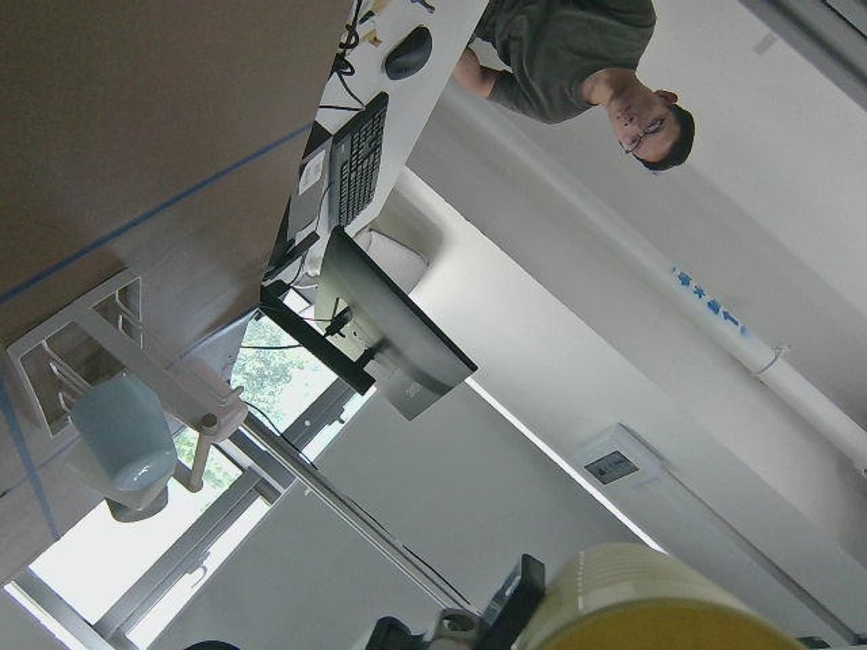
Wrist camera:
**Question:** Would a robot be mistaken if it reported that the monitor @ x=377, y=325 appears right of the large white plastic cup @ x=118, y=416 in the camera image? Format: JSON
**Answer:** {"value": "no"}

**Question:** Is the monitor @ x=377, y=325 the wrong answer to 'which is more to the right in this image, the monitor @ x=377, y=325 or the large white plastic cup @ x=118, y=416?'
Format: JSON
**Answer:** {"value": "no"}

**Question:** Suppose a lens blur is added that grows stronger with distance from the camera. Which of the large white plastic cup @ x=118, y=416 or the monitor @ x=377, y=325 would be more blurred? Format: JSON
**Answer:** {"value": "the monitor"}

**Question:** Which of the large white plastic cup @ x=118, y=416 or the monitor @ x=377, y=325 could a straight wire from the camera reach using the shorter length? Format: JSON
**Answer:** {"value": "the large white plastic cup"}

